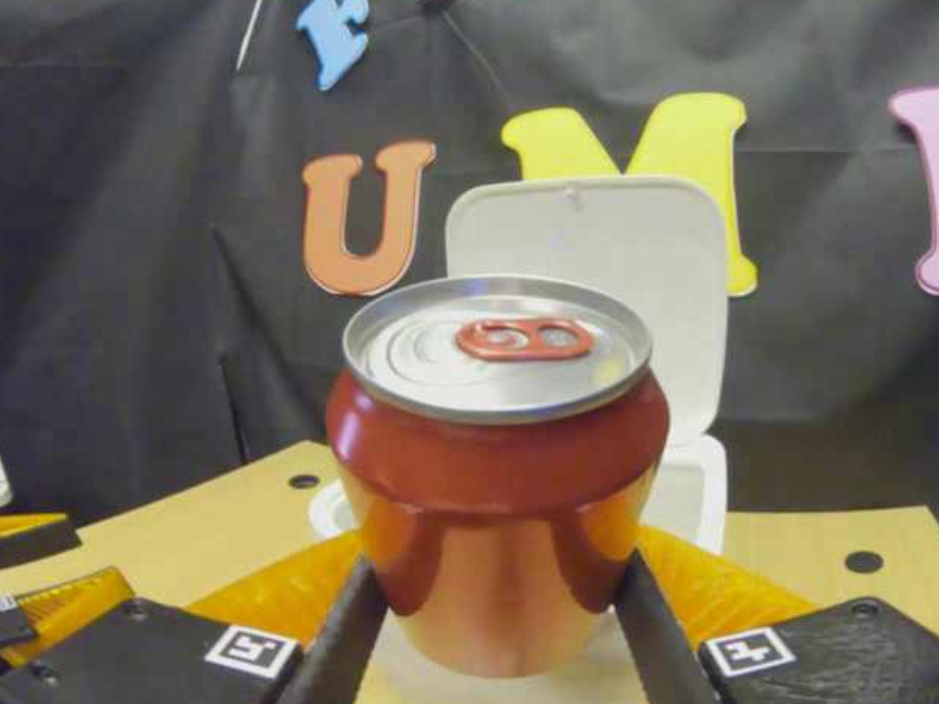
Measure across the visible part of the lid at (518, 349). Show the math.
True span ~ 5.5 cm
Edge pixels: (344, 349), (650, 349)
Span in pixels = 650 - 344 = 306 px
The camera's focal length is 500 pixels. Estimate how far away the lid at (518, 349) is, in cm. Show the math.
Depth = focal length * true span / span in pixels = 500 * 5.5 / 306 = 9.0 cm
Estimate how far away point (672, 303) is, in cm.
29.7
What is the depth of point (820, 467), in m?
0.543
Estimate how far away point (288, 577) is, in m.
0.099
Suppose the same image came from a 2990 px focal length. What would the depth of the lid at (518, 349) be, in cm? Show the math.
Depth = focal length * true span / span in pixels = 2990 * 5.5 / 306 = 53.7 cm
